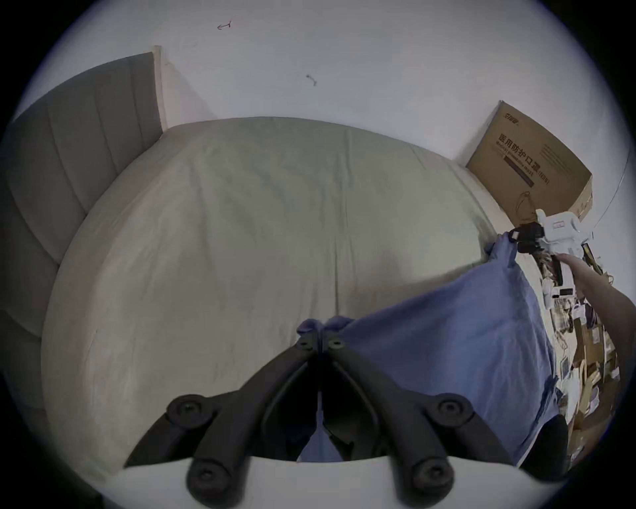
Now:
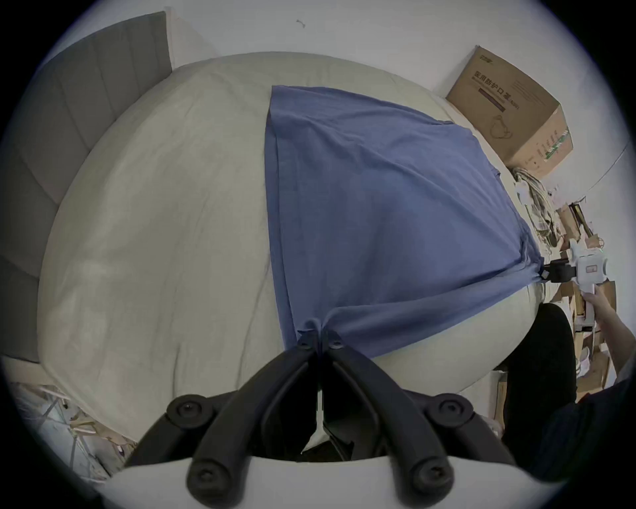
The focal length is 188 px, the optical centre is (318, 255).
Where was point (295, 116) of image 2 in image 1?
hidden
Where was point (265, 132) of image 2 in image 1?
hidden
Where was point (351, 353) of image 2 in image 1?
on the gripper
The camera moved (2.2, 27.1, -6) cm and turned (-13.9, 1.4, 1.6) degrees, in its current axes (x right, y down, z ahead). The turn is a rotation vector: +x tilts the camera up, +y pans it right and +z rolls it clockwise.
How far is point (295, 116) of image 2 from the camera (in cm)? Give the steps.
In image 1: hidden, so can't triangulate
Depth by eye: about 25.0 cm
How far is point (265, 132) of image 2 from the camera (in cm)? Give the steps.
In image 1: hidden, so can't triangulate
Depth by eye: about 22.3 cm
